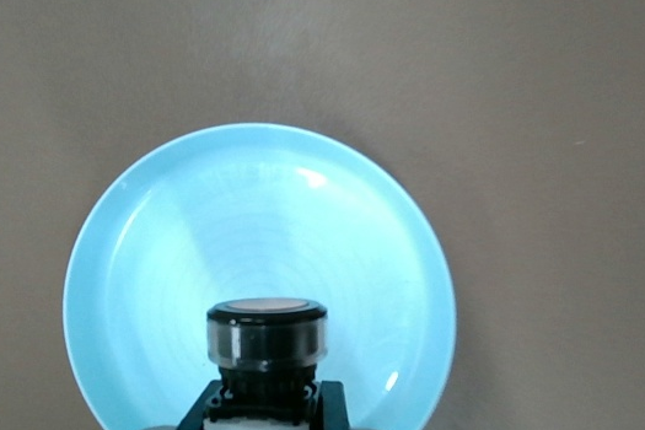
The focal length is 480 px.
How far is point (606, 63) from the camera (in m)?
0.222
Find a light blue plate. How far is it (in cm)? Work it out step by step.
Location: (234, 211)
Edges: (67, 281), (452, 290)
Span in the image = sqrt((452 - 67)^2 + (290 - 281)^2) = 385 px
Physical span ≈ 18.1 cm
Distance from the camera = focal length * physical span / span in the image = 480 * 18.1 / 385 = 22.6 cm
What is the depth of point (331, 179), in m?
0.227
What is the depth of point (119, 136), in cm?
23.8
